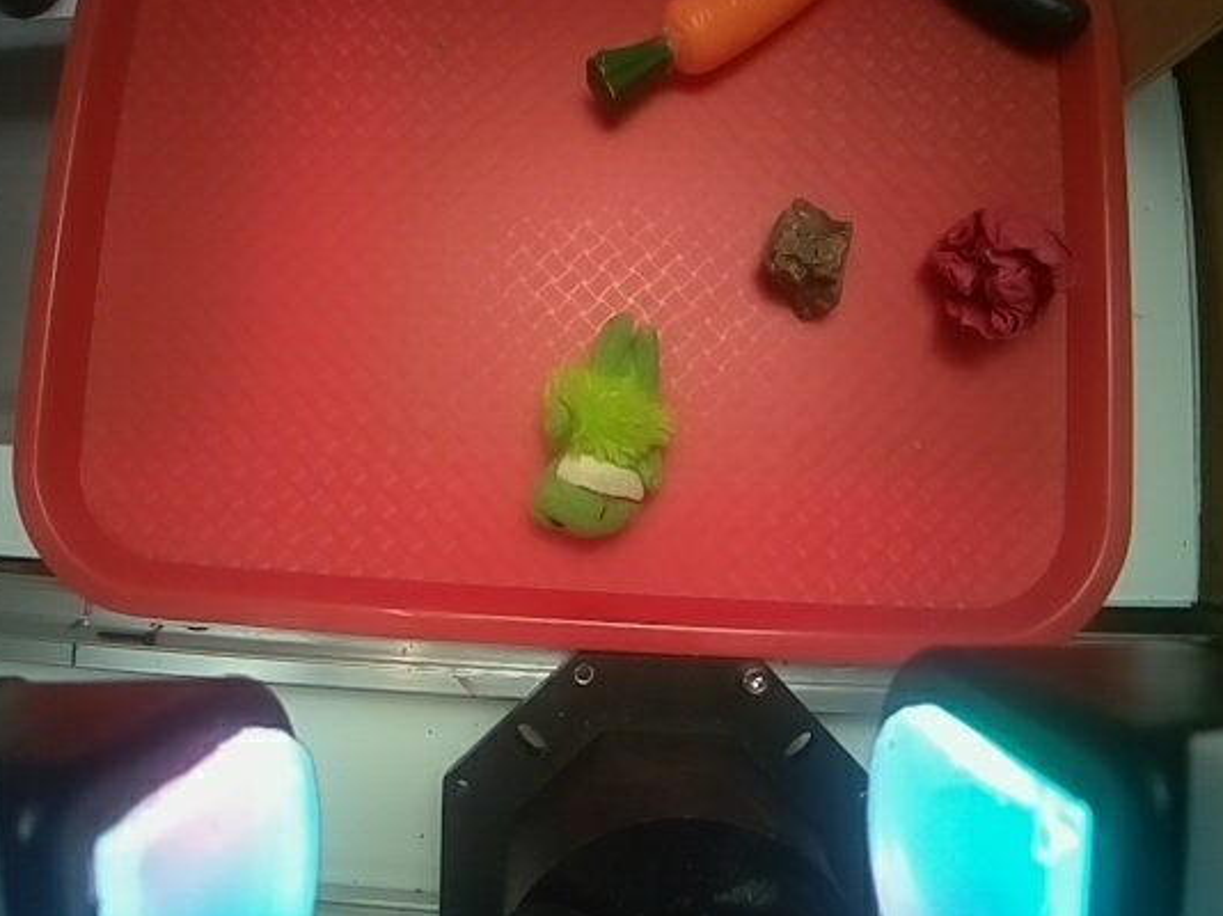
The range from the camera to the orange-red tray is 29 cm.
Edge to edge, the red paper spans 4 cm.
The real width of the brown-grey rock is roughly 3 cm.
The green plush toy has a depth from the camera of 25 cm.
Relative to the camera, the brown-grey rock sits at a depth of 27 cm.
